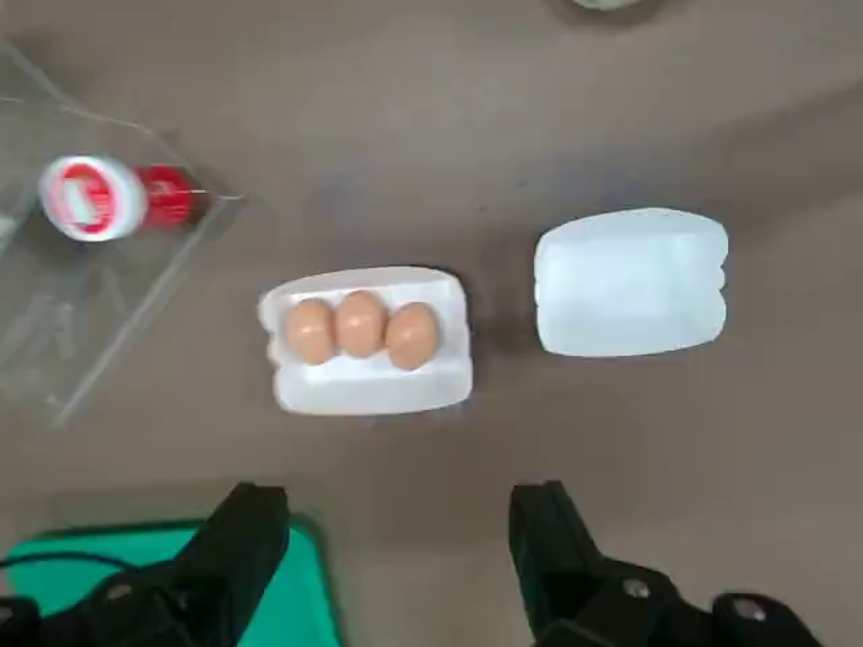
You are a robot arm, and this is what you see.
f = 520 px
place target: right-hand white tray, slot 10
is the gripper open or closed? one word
Open

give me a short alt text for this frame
Tabletop with eggs, white trays and gripper fingers

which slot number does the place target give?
The place target gives slot 10.

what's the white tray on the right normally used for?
It's normally used for holding food.

Now find how far the egg box near 366,339 is from the white snack box near 631,283. (Unit: m)
approximately 0.227 m

the white snack box near 631,283 how wide
(Unit: m)
approximately 0.155 m

